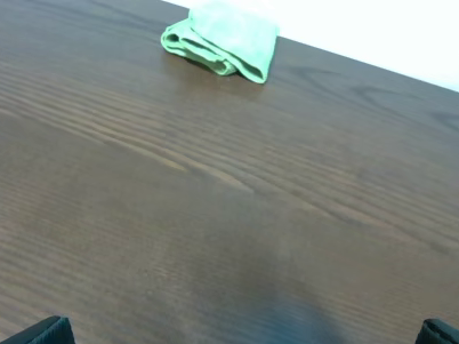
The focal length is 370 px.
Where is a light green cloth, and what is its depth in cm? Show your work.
Position in the image: (224, 38)
Endpoints: (180, 21), (271, 58)
Span in the image = √((271 - 180)² + (58 - 21)²) = 98 px
Actual span ≈ 11.7 cm
Distance from the camera = focal length · actual span / span in the image = 370 · 11.7 / 98 = 44.2 cm
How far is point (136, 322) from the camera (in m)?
0.23
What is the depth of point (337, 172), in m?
0.37
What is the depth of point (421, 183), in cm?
38.2
